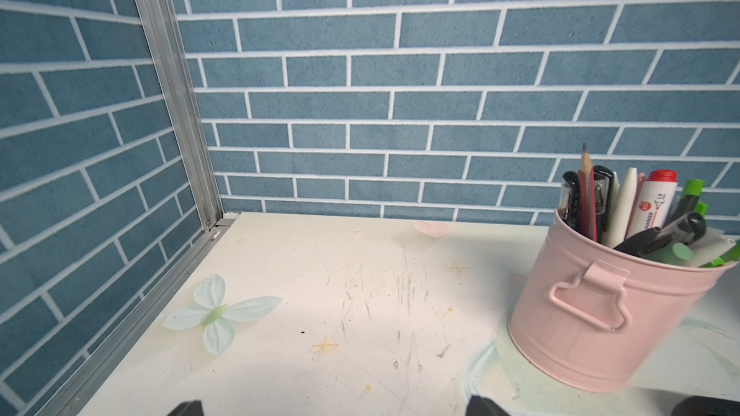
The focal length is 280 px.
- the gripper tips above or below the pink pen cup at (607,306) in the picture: Below
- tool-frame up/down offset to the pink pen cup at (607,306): Down 3.0cm
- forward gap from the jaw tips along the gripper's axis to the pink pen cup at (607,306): 8.6cm
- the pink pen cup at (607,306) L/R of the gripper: Right
